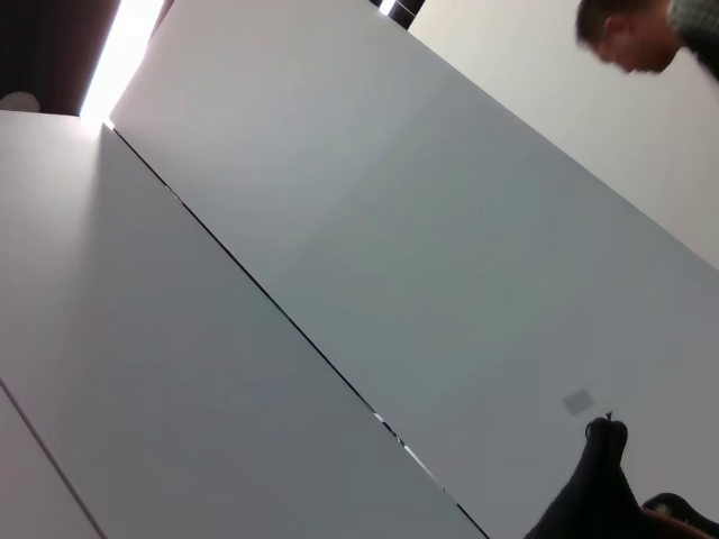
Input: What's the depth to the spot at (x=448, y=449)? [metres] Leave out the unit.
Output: 0.796
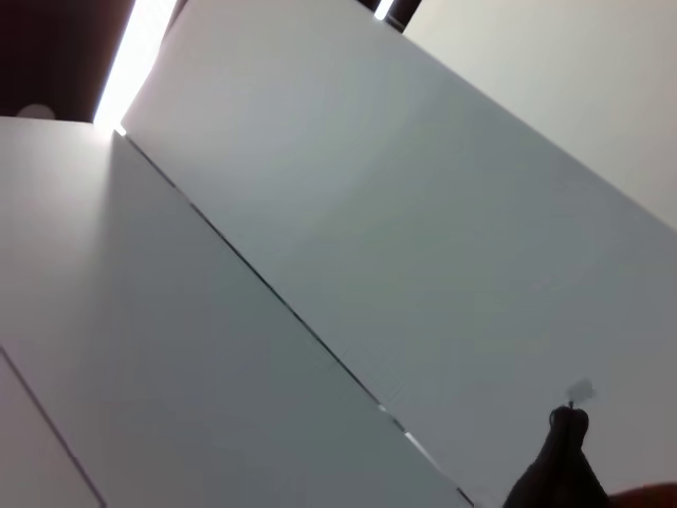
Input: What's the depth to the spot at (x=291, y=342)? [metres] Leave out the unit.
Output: 0.829
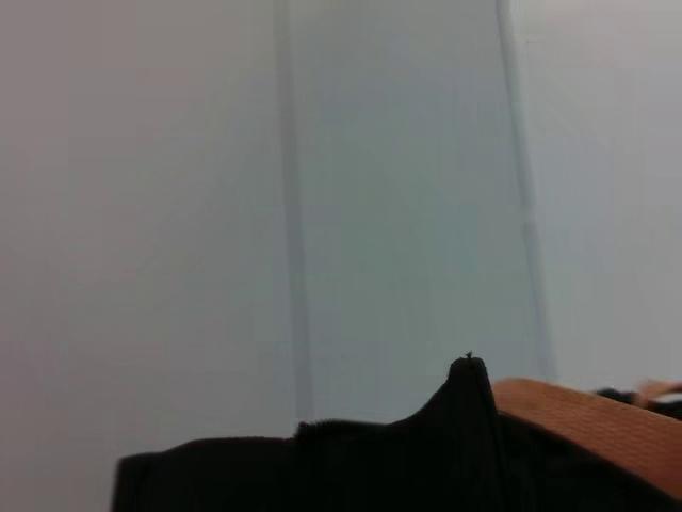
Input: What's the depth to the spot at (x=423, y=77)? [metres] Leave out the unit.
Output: 0.730
